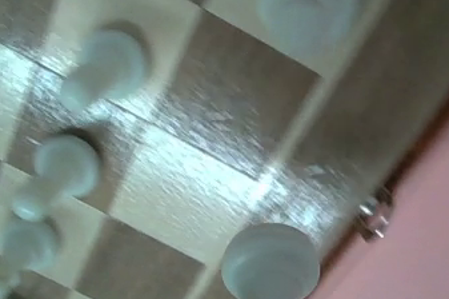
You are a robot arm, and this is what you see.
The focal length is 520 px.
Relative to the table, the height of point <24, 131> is 2.3 centimetres.
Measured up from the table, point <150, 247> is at 2.3 centimetres.
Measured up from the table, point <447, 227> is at 0.0 centimetres.
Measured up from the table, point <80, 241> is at 2.3 centimetres.
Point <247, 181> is 2.2 centimetres above the table.
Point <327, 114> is 2.1 centimetres above the table.
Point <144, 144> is 2.3 centimetres above the table.
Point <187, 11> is 2.2 centimetres above the table.
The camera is 13.4 centimetres above the table.
